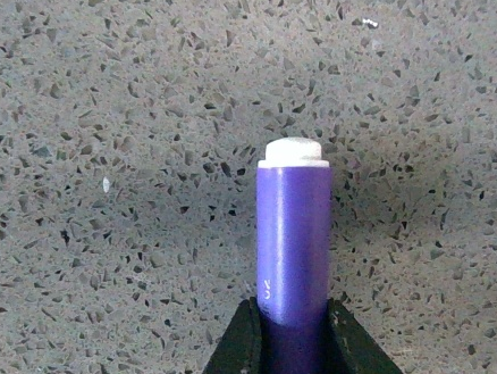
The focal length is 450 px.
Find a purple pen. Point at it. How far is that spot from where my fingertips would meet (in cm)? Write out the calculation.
Where the fingertips would meet: at (285, 318), depth ≈ 10.2 cm
Purple pen: at (293, 175), depth ≈ 8.8 cm
Forward = object depth - fingertip depth = 8.8 - 10.2 = -1.4 cm
Right of the fingertips ≈ 0.0 cm
Down from the fingertips ≈ -3.0 cm
Total distance = √(forward² + right² + down²) = √((-1.4)² + 0.0² + (-3.0)²) = 3.3 cm
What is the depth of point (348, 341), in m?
0.084
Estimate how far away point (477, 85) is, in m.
0.106
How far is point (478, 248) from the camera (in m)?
0.109
